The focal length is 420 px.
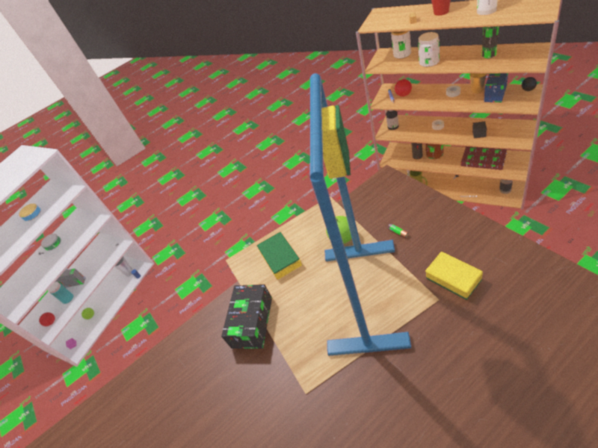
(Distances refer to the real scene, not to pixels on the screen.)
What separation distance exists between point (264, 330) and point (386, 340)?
10.05 inches

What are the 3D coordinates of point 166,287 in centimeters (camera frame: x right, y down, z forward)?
(-71.6, 34.5, 226.4)

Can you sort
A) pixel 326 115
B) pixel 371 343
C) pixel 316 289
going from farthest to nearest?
pixel 316 289 → pixel 371 343 → pixel 326 115

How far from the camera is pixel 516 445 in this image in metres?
0.653

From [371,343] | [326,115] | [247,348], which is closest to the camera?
[326,115]

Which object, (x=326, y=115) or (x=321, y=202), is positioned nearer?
(x=321, y=202)

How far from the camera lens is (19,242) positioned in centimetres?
179.3

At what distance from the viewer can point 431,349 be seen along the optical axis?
0.785 meters

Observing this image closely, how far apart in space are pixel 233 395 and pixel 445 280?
0.478 metres

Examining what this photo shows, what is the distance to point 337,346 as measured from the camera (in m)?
0.822

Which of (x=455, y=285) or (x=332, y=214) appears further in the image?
(x=455, y=285)

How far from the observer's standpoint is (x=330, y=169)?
62.6 cm

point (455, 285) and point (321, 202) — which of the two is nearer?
point (321, 202)

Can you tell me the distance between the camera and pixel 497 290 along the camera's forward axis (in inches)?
32.59

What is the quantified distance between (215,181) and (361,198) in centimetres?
184.8

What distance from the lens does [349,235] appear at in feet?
3.175

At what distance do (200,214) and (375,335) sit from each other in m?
1.951

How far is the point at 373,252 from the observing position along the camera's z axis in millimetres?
950

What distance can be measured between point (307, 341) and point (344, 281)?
0.876 ft

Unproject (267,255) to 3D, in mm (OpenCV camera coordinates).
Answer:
(-76, 76, 1000)

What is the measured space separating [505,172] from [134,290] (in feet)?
6.541

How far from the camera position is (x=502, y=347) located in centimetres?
75.4

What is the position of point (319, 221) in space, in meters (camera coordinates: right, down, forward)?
(0.052, -0.007, 1.072)
